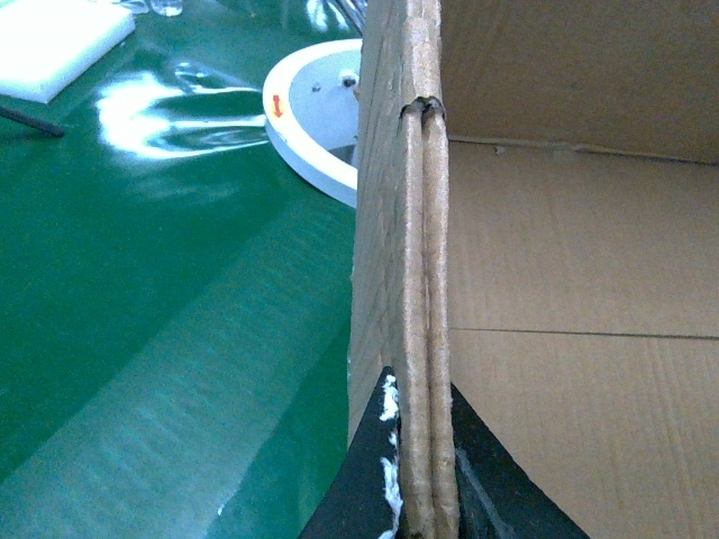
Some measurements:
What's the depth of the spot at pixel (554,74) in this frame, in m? Roughly 0.276 m from the viewpoint.
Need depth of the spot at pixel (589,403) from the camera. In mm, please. The spot at pixel (589,403) sits about 267 mm away.
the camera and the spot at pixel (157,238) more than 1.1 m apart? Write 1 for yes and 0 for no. 0
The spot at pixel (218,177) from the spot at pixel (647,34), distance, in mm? 518 mm or so.
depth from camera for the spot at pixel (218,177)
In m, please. It's about 0.621 m away.
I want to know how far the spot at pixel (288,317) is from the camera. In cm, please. I'd estimate 48.0 cm.
